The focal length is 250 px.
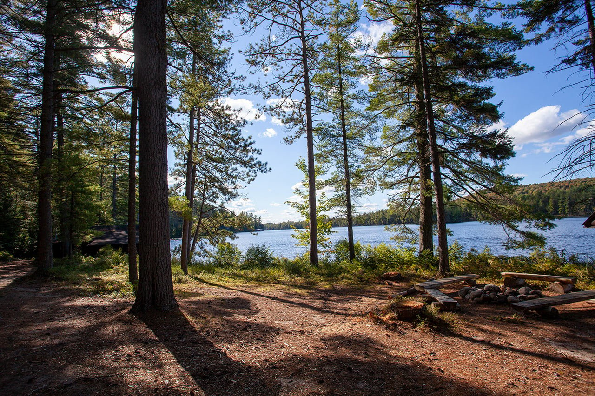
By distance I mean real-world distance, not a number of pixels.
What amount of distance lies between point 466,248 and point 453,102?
1303cm

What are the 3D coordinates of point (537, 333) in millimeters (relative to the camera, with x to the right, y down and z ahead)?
(4205, 2381, 4426)

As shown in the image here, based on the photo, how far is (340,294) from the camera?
803 centimetres

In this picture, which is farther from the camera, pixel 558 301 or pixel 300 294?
pixel 300 294

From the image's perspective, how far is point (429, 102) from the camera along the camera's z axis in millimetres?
9086

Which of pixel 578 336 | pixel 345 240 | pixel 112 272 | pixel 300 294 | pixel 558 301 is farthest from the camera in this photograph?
pixel 345 240

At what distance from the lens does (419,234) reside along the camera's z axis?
1236cm

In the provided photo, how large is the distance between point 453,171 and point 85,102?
617 inches

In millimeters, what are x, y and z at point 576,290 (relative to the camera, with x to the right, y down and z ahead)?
(7539, 2492, 6824)

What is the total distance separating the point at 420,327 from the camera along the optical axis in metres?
4.59

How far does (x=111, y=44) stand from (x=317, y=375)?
27.5ft

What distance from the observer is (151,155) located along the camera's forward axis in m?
4.98

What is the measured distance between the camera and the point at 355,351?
3721 millimetres

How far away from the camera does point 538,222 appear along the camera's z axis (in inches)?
324

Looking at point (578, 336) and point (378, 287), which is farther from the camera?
point (378, 287)

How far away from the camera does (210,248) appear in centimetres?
2022

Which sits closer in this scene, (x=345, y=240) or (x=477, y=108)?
(x=477, y=108)

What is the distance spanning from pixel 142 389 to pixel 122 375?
1.34ft

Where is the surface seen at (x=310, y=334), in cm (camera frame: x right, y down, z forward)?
(22, 239, 442)

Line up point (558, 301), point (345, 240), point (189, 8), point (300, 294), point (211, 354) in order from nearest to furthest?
point (211, 354), point (558, 301), point (189, 8), point (300, 294), point (345, 240)

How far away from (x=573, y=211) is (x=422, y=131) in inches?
201

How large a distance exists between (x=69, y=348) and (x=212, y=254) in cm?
1317

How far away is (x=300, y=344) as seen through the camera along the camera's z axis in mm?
3979
